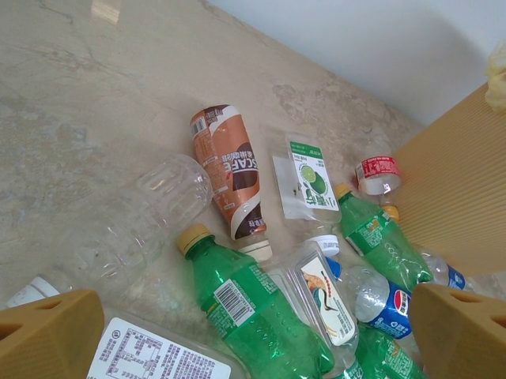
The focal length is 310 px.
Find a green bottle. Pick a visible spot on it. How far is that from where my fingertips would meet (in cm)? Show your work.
Where the fingertips would meet: pixel (252, 299), depth ≈ 9.4 cm
Green bottle: pixel (261, 316), depth ≈ 22.7 cm
Forward = object depth − fingertip depth = 22.7 − 9.4 = 13.3 cm
Right of the fingertips ≈ 0.8 cm
Down from the fingertips ≈ 6.1 cm
Total distance = √(forward² + right² + down²) = √(13.3² + 0.8² + 6.1²) = 14.7 cm
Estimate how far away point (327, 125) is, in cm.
52.8
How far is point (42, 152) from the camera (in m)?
0.265
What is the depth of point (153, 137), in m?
0.332
